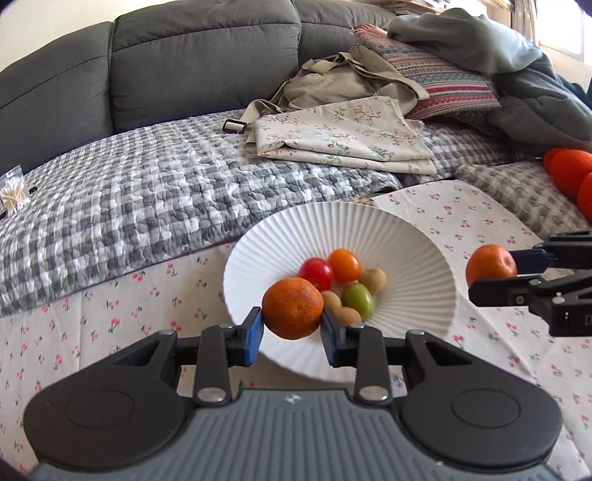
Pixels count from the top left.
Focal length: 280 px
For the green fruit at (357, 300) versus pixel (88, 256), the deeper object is pixel (88, 256).
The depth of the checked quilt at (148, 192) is three hundred seventeen millimetres.
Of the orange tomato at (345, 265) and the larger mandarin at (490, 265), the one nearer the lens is the larger mandarin.
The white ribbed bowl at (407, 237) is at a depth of two hundred eighty-one millimetres.
